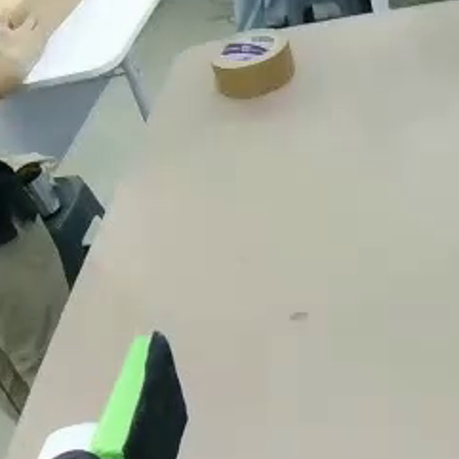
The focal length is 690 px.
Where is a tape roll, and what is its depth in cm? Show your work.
Location: (252, 65)
Endpoints: (216, 76), (290, 52)
Size in the image = √((290 - 216)² + (76 - 52)²) = 78 px
Physical size ≈ 10.4 cm
Distance from the camera = focal length × physical size / size in the image = 690 × 10.4 / 78 = 92.0 cm
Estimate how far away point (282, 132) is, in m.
0.829
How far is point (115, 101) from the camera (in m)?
3.028
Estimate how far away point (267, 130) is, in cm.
84.2
